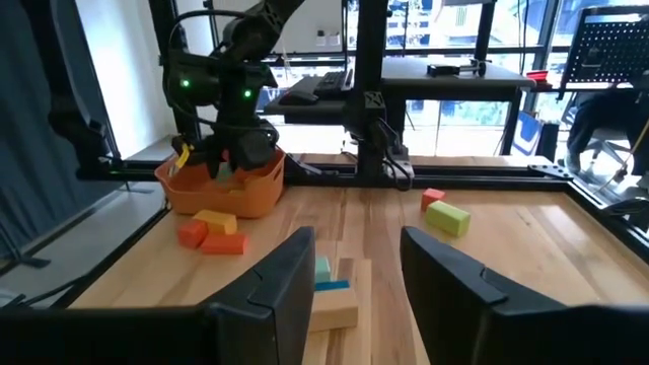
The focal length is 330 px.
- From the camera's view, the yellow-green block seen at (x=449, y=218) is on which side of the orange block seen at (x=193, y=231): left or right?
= right
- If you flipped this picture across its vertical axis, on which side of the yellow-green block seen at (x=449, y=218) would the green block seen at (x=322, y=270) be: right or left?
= right
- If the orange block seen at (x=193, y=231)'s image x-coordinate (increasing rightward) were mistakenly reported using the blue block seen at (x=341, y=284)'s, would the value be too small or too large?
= too large
